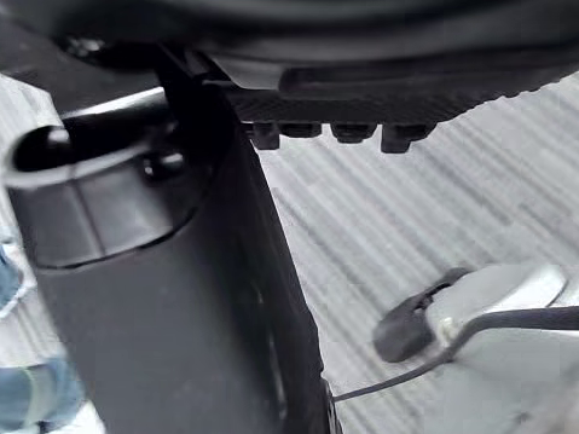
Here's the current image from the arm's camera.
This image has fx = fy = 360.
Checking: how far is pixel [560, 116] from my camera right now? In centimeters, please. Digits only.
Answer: 58.1
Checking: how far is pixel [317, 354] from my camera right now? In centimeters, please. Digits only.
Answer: 8.2
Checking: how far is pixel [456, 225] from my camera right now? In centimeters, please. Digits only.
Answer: 59.9
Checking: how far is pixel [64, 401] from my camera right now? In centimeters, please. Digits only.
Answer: 62.0
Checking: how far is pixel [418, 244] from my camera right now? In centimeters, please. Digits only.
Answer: 61.0
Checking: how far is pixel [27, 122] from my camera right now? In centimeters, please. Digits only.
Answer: 87.7
